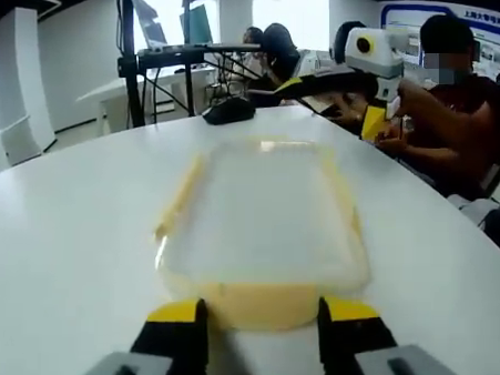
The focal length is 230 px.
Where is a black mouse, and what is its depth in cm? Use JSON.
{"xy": [228, 110], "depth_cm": 38.8}
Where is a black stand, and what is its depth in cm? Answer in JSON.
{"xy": [181, 49], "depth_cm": 39.9}
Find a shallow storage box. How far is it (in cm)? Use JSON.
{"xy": [259, 221], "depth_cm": 18.4}
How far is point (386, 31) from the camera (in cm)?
22.1
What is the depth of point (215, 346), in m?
0.10
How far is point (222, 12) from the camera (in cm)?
356.8
